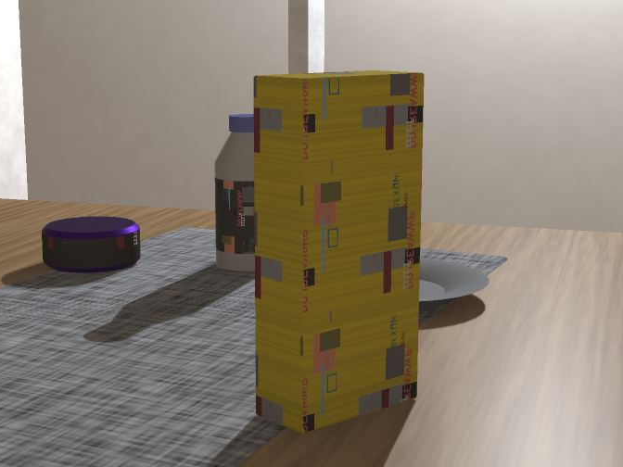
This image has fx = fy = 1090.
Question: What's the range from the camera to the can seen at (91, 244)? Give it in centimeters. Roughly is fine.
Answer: 91 centimetres.

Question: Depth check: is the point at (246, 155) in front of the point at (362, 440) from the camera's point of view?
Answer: No.

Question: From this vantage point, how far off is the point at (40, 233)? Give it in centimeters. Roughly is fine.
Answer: 109 centimetres.

